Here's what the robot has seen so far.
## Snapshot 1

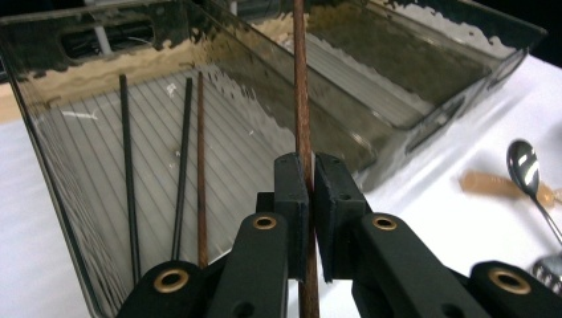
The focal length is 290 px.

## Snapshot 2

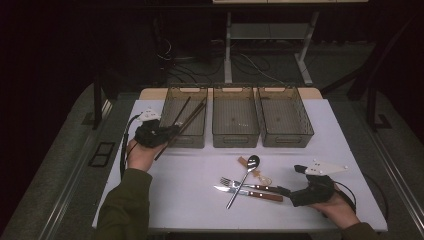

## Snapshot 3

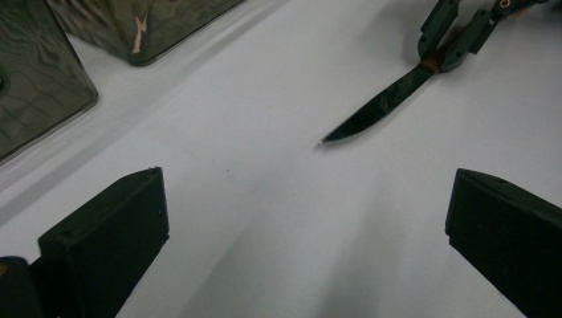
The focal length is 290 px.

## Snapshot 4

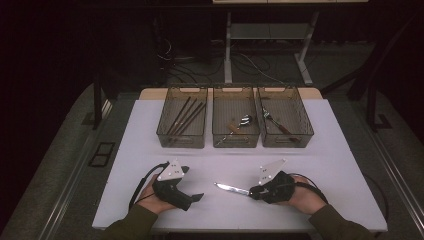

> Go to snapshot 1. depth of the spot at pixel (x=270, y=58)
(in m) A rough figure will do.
0.25 m.
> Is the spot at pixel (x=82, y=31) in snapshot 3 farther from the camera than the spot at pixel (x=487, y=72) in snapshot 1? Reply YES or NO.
NO.
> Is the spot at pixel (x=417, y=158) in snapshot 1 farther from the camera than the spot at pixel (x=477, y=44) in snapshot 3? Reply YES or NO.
YES.
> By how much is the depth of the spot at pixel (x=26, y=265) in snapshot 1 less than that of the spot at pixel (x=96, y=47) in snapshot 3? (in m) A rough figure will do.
0.03 m.
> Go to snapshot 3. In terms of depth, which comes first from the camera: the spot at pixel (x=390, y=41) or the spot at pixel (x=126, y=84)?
The spot at pixel (x=126, y=84).
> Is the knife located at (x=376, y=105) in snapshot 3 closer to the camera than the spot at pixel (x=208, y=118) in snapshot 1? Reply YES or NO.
YES.
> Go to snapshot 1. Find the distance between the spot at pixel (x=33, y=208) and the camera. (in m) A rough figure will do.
0.20 m.
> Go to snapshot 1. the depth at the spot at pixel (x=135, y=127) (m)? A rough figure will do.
0.26 m.
